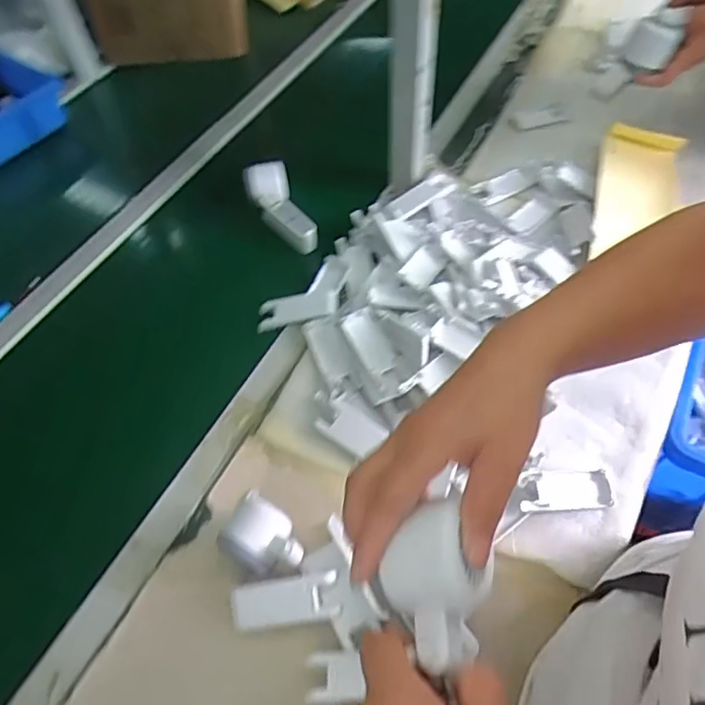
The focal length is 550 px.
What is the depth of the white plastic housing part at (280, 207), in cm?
78.3
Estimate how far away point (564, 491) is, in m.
0.56
